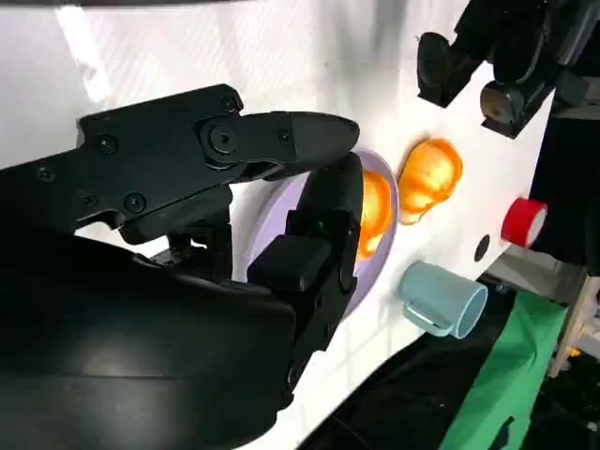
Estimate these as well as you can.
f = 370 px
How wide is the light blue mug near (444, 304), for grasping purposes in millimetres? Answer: approx. 112 mm
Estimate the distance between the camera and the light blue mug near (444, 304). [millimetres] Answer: approx. 469 mm
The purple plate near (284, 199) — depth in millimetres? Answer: approx. 305 mm
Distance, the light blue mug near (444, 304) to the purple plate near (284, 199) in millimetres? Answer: approx. 284 mm
